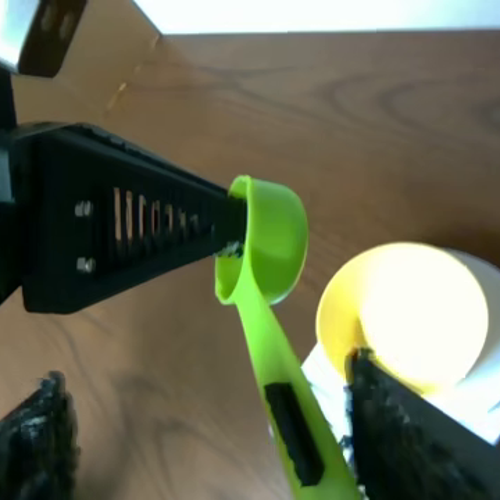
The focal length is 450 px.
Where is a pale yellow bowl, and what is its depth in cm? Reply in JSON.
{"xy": [403, 307], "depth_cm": 36.5}
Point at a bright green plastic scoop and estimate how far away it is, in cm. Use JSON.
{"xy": [274, 224], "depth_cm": 15.6}
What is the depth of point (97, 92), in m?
0.95
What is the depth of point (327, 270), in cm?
47.4
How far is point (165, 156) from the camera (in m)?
0.76
